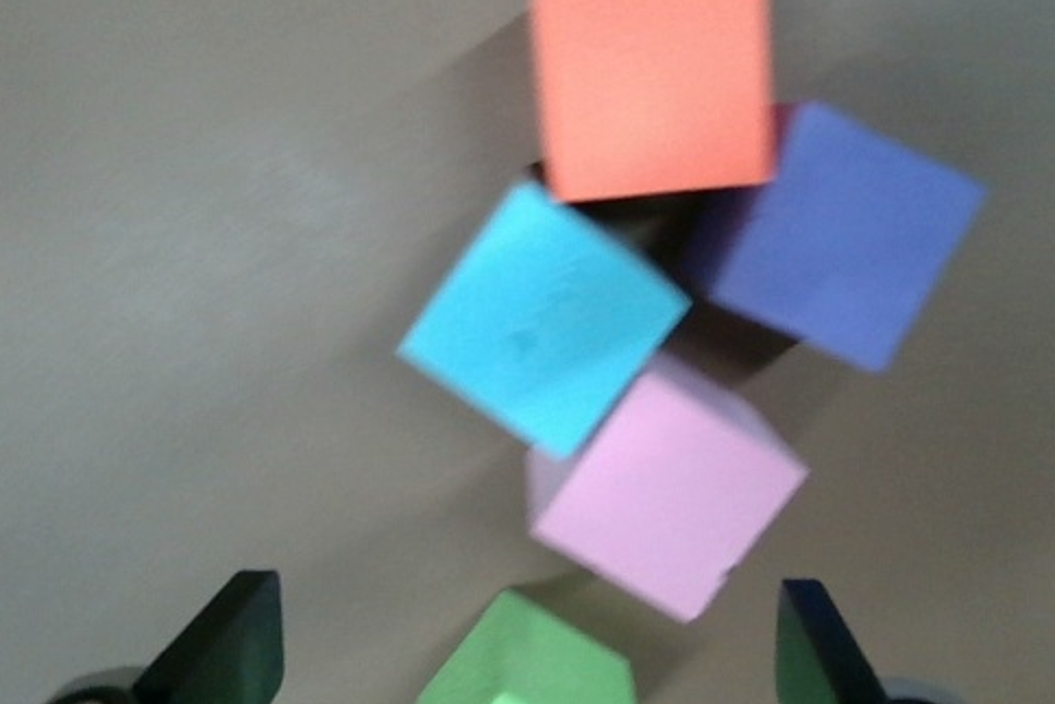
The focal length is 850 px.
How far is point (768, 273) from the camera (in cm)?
24.4
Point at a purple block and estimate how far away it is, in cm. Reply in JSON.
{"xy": [681, 478], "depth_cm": 25.1}
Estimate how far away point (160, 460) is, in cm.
30.7
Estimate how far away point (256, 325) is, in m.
0.298
